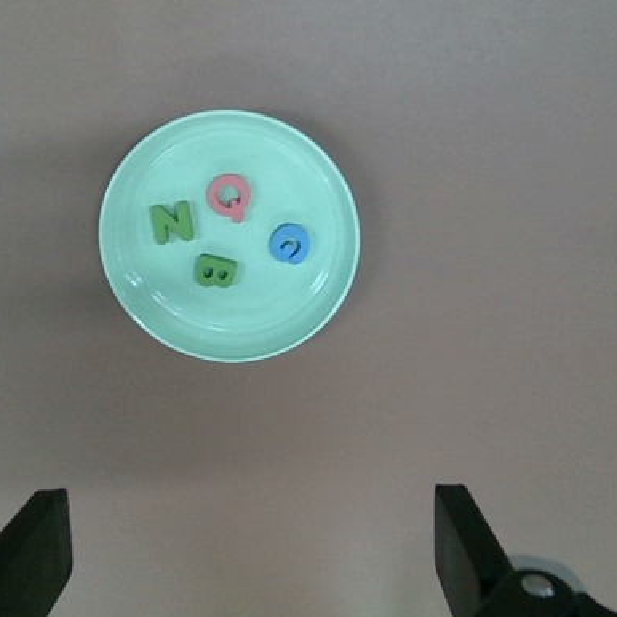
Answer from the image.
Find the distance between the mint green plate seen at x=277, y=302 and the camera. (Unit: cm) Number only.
50.8
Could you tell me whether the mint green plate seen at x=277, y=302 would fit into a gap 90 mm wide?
No
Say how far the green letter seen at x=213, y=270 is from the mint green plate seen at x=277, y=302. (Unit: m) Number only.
0.059
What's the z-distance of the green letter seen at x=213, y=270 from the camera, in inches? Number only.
19.5
